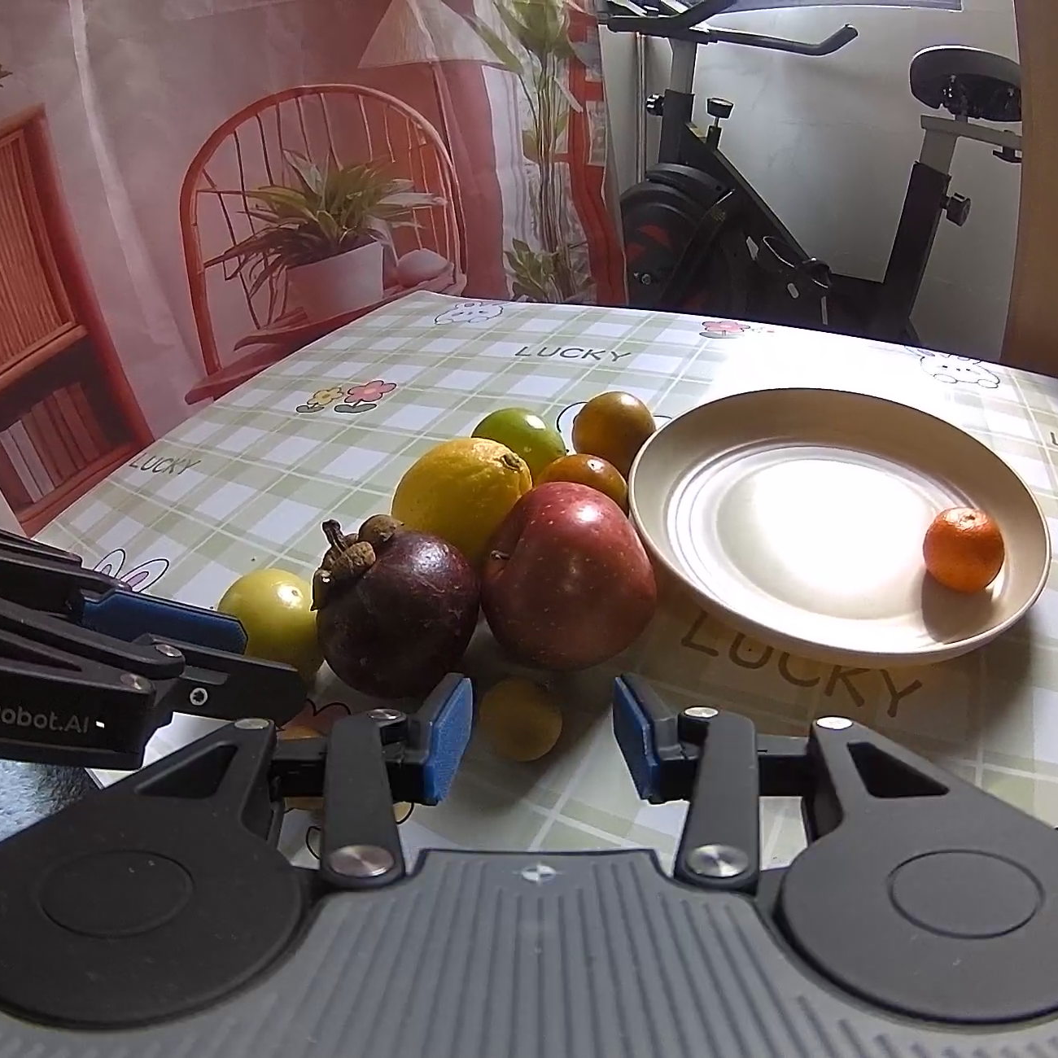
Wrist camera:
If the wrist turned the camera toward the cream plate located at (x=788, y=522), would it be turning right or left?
right
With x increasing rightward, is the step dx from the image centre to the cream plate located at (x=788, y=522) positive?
yes
